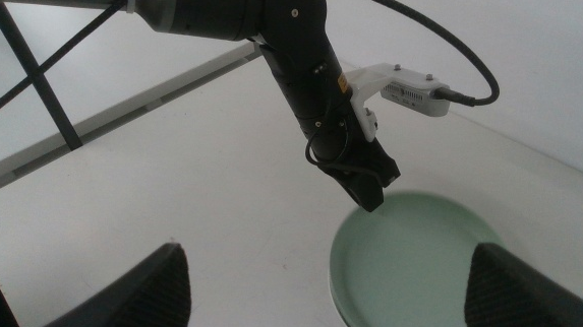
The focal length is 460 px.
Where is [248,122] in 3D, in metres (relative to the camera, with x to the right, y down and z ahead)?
(-0.065, -0.062, 0.696)

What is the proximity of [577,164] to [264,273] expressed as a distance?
0.41 meters

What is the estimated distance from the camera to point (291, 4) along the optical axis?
317mm

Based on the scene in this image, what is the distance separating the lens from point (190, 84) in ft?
2.73

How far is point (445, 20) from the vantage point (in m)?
0.61

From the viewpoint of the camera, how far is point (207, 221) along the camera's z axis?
557mm

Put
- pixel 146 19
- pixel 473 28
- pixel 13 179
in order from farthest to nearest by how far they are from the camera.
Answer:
pixel 13 179 > pixel 473 28 > pixel 146 19

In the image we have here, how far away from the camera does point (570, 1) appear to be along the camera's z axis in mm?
482

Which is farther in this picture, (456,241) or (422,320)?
(456,241)

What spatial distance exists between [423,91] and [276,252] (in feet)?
0.79

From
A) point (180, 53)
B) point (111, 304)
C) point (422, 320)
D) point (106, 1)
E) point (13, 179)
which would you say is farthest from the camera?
point (180, 53)

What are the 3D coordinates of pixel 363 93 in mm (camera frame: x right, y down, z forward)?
(61, -59, 386)

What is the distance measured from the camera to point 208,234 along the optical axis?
1.784ft

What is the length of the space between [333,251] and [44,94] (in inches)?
17.28

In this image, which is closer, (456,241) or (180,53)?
(456,241)

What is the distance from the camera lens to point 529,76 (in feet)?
1.84

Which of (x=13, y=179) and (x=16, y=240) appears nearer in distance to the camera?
(x=16, y=240)

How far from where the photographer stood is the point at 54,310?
1.586ft

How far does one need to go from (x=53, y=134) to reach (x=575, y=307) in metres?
0.75

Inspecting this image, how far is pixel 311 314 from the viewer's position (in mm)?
458

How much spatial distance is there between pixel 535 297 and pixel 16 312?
533 millimetres

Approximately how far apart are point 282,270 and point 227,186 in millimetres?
151

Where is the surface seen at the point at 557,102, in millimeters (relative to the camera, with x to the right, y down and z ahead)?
(321, -74, 553)
